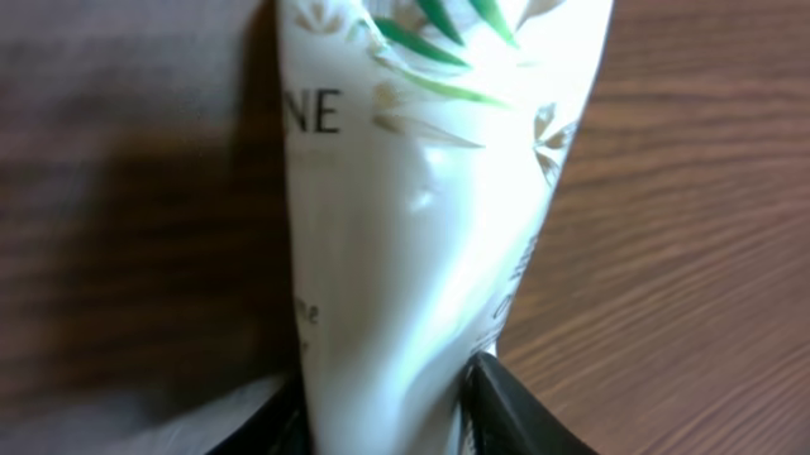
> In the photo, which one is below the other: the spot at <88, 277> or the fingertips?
The fingertips
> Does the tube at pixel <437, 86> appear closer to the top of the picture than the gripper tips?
Yes
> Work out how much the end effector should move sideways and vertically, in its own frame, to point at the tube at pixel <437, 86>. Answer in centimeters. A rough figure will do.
1 cm right, then 6 cm up
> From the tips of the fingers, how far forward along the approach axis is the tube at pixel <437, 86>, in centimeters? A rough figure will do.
Approximately 1 cm
